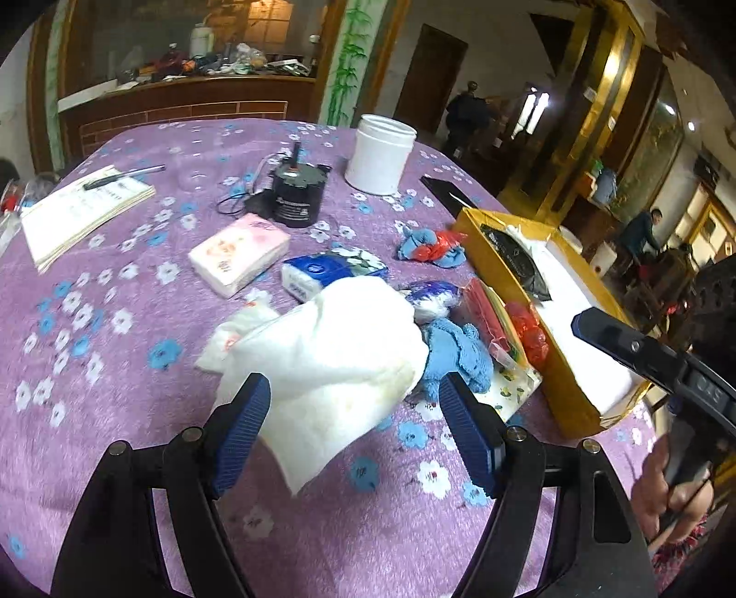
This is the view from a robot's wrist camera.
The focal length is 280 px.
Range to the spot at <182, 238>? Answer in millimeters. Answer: About 242 millimeters.
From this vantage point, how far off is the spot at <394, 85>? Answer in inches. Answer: 142.8 inches from the camera.
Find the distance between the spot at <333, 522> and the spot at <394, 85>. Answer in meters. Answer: Roughly 5.117 meters.
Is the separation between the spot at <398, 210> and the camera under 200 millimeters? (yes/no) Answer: No
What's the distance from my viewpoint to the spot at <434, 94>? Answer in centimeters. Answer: About 381.6 centimeters.
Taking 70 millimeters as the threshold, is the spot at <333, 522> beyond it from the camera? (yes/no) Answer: Yes
